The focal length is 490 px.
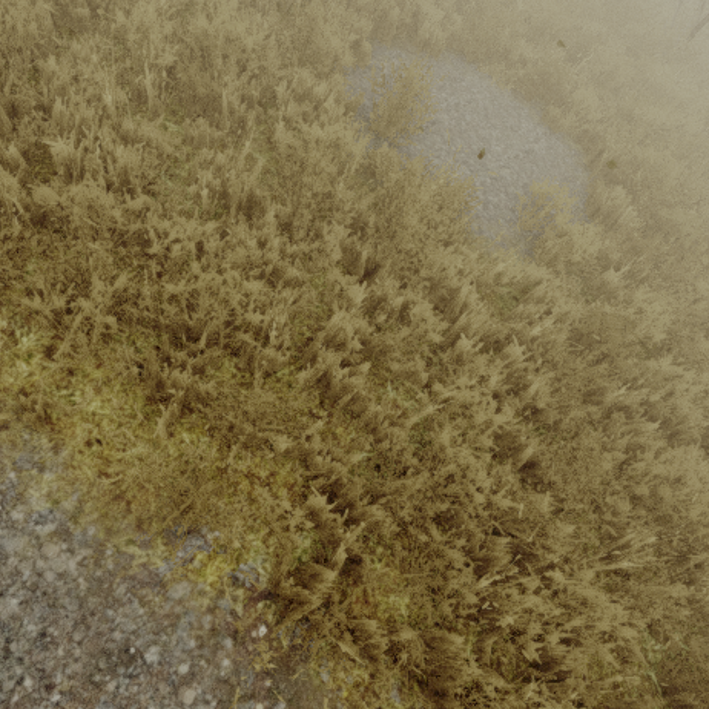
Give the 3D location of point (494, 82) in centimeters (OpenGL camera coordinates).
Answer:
(192, 379, -733)

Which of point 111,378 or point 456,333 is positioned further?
point 456,333

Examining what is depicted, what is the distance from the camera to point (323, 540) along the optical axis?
295 centimetres

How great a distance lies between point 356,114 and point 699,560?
5.15 meters

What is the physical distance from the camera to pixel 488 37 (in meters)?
7.01

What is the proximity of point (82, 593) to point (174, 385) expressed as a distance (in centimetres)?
118

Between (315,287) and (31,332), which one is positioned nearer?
(31,332)

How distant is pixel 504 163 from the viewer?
6262 millimetres

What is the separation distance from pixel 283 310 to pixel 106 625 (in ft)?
7.38

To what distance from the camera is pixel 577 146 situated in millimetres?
7344

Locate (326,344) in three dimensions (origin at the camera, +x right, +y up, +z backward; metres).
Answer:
(-0.21, 0.06, -3.32)

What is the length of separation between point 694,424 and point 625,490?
107cm

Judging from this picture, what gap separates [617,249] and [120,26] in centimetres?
547

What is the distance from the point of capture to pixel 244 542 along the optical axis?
2.69m

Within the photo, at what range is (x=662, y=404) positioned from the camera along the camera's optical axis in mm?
4547

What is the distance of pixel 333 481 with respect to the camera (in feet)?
10.2

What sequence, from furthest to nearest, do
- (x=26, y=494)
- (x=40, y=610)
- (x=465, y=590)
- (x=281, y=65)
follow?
(x=281, y=65) → (x=465, y=590) → (x=26, y=494) → (x=40, y=610)

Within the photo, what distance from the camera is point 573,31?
8.67 meters

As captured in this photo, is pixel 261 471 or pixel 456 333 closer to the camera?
pixel 261 471

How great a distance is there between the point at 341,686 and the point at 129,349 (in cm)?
228

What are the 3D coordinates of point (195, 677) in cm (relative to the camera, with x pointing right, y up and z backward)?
(-81, -164, -233)

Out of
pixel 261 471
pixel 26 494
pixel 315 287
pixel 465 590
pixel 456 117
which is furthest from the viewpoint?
pixel 456 117

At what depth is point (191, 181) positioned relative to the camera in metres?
3.95
